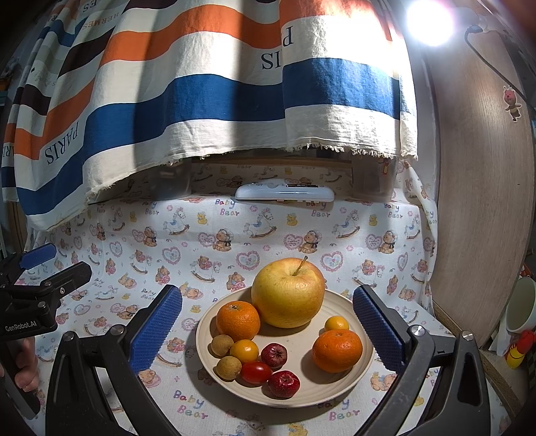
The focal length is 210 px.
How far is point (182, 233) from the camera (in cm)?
30.6
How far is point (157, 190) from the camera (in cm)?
30.1
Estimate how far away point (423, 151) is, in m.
0.288
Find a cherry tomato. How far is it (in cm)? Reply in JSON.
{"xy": [255, 373], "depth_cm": 14.7}
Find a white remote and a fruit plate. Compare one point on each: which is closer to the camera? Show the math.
White remote: at (278, 191), depth: about 27.9 cm
Fruit plate: at (319, 386), depth: about 14.4 cm
Comparison: 14.4 < 27.9
Answer: fruit plate
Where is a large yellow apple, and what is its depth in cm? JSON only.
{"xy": [285, 300], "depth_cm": 20.5}
